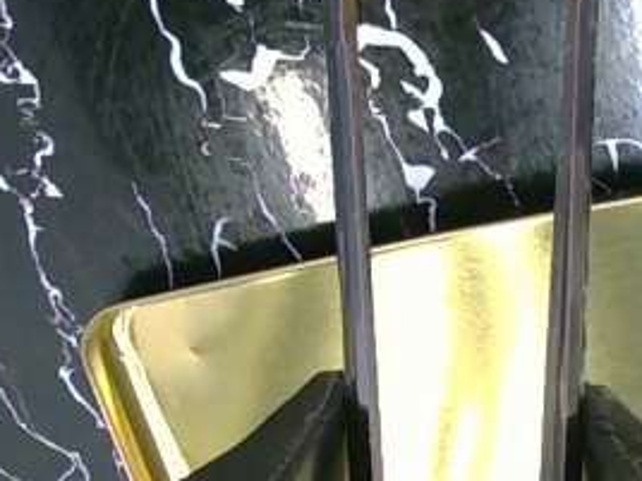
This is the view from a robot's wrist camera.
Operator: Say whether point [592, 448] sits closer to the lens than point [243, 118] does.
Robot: Yes
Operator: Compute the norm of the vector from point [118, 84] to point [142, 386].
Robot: 86 millimetres
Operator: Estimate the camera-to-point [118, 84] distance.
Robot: 256 millimetres
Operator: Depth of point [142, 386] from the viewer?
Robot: 280 millimetres
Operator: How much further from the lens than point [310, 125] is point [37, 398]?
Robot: 42 millimetres
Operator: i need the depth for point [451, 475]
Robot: 276 millimetres
